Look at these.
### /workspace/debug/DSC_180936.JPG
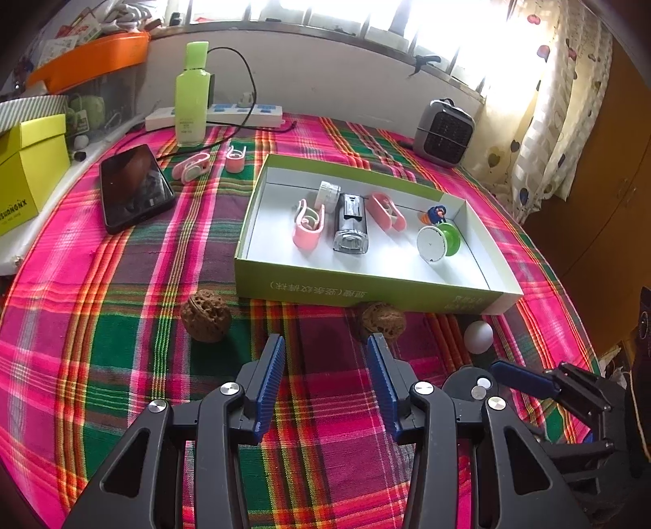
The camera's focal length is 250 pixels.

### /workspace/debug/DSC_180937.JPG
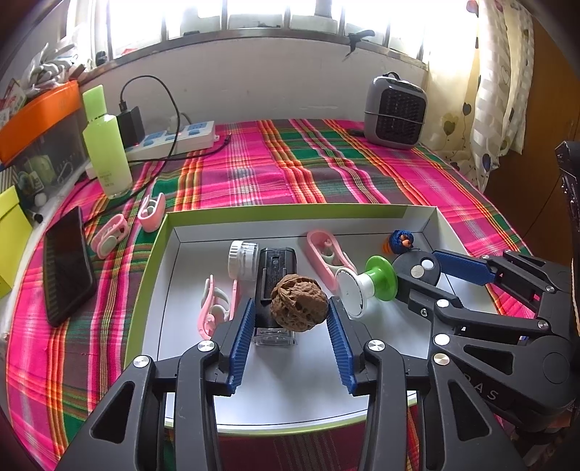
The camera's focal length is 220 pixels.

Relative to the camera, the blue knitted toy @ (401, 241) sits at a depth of 16.4 cm.
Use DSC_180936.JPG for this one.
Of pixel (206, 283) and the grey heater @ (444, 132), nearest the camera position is pixel (206, 283).
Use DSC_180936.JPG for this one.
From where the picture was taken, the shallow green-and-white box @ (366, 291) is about 15.6 cm away.
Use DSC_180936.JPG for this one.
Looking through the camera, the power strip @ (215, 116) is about 32.9 cm away.
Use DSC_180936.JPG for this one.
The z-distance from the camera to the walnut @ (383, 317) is 14.3 cm.
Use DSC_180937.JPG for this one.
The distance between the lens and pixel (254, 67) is 38.0 cm.
